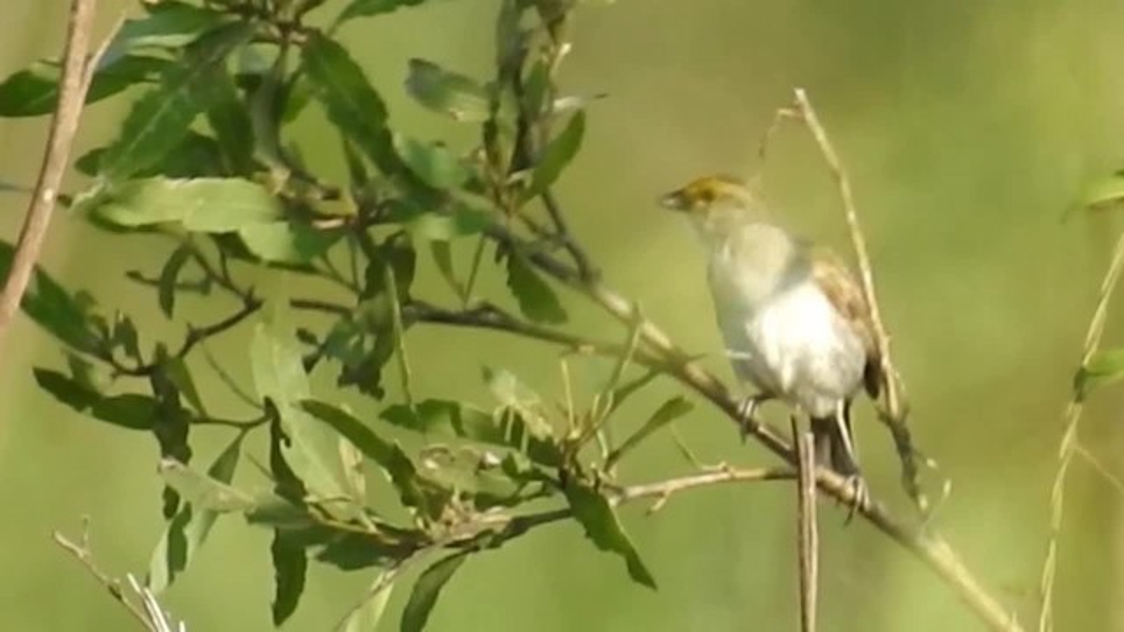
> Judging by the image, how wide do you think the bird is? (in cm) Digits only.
4.8
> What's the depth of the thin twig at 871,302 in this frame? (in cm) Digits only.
76.0
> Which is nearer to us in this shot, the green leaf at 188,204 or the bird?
green leaf
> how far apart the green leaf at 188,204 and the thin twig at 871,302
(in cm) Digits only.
18.8
